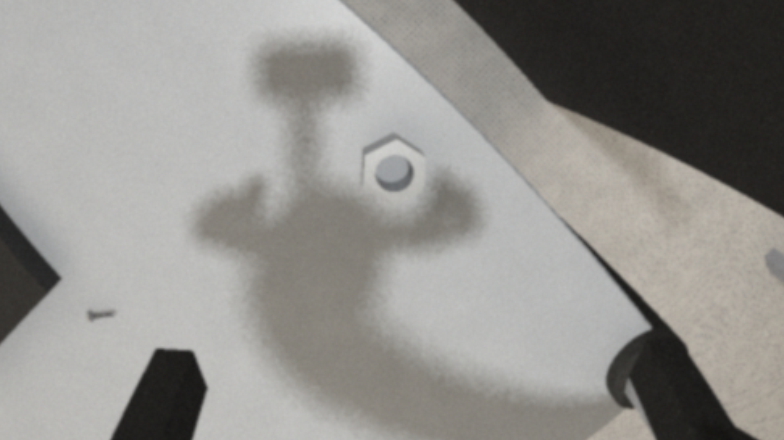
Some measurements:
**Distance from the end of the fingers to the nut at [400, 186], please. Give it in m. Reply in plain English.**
Distance from the fingertips to the nut at [400, 186]: 0.223 meters.

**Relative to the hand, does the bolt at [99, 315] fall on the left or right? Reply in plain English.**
To reach the bolt at [99, 315], the hand has to go left.

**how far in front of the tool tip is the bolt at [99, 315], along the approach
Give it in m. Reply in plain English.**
Along the gripper's pointing direction, the bolt at [99, 315] lies ahead of the fingertips by 0.186 meters.

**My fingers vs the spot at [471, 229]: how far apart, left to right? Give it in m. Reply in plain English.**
Relative to the jaws, the side-to-side position of the spot at [471, 229] is 0.057 meters to the right.

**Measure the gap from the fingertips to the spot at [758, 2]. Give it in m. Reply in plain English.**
The spot at [758, 2] lies roughly 0.333 meters from the fingertips.

